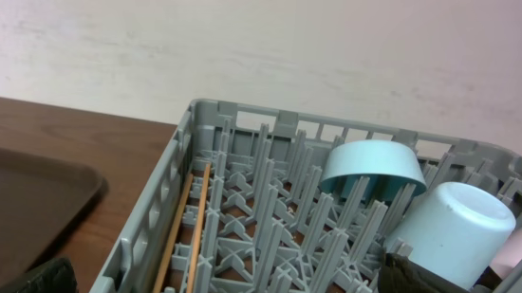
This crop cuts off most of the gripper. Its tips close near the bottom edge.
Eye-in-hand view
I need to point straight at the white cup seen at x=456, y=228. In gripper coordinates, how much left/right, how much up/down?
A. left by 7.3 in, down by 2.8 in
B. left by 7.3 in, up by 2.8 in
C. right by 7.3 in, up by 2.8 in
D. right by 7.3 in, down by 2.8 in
D. right by 7.3 in, down by 2.8 in
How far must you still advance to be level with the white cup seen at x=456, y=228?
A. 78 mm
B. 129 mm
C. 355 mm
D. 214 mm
B. 129 mm
